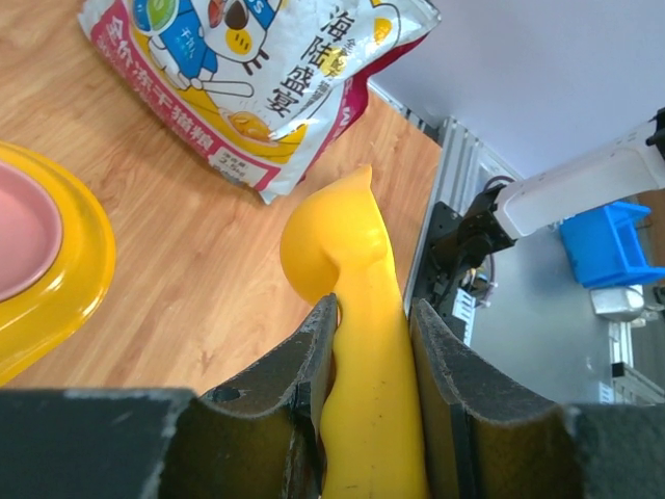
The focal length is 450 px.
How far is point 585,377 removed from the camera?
77.2 cm

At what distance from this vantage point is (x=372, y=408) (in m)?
0.105

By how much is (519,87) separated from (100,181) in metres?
0.659

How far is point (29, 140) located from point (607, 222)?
0.884 metres

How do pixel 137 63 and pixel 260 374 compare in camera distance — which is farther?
pixel 137 63

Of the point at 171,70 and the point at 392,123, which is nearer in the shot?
the point at 171,70

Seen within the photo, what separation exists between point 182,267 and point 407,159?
1.345 ft

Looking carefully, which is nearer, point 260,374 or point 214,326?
point 260,374

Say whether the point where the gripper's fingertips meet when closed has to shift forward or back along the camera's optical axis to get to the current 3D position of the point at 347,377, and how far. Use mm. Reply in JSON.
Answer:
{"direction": "back", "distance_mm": 36}

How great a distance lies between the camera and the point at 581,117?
2.475ft

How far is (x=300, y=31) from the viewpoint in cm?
36.6

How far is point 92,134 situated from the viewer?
1.597 feet

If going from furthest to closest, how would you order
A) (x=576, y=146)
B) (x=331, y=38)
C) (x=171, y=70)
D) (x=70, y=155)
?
(x=576, y=146), (x=70, y=155), (x=171, y=70), (x=331, y=38)

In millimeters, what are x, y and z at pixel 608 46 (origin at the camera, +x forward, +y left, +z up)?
(648, -426, 314)

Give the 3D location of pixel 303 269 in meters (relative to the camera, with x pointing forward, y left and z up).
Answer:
(0.188, 0.011, -0.008)

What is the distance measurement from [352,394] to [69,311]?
368mm

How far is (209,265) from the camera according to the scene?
0.499 metres

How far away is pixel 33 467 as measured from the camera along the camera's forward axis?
0.033 metres

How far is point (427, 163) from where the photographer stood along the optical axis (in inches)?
29.79

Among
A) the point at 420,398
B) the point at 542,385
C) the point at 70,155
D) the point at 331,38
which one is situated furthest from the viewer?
the point at 542,385

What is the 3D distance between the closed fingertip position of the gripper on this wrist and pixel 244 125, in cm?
33.2

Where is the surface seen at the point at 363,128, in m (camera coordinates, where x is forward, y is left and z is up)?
(0.703, -0.050, 0.189)

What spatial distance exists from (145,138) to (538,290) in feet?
2.223

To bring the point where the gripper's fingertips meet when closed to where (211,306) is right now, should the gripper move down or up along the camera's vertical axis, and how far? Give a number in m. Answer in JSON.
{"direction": "down", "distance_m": 0.041}

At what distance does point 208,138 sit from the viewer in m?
0.472

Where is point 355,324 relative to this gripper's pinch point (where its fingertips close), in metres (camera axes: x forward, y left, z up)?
(-0.018, 0.008, -0.003)

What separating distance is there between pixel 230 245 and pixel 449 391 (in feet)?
1.522
